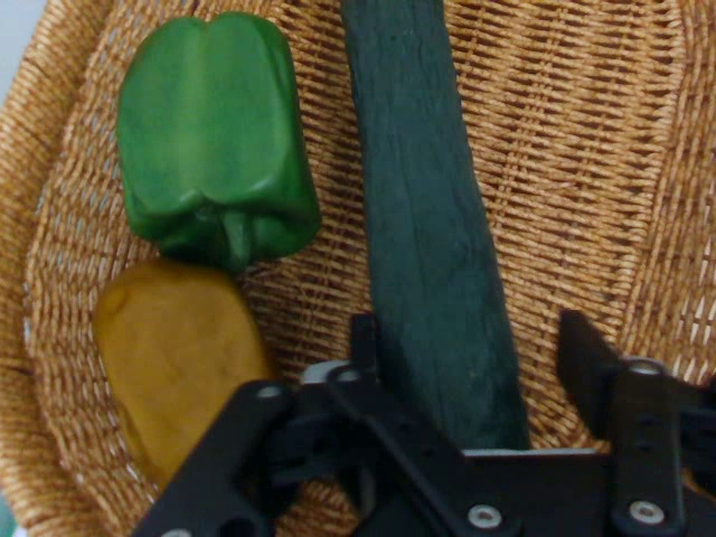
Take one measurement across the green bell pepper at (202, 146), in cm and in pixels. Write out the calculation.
True span ≈ 6.0 cm
Opposite edges: (119, 162), (301, 129)
Span in the image = √((301 − 119)² + (162 − 129)²) = 185 px
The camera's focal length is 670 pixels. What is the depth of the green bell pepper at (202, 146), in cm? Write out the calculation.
Depth = focal length × true span / span in the image = 670 × 6.0 / 185 = 21.7 cm
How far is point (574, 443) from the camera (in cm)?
23.9
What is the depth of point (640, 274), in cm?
24.9
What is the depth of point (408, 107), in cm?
19.4
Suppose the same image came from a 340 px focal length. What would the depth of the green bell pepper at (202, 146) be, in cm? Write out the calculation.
Depth = focal length × true span / span in the image = 340 × 6.0 / 185 = 11.0 cm
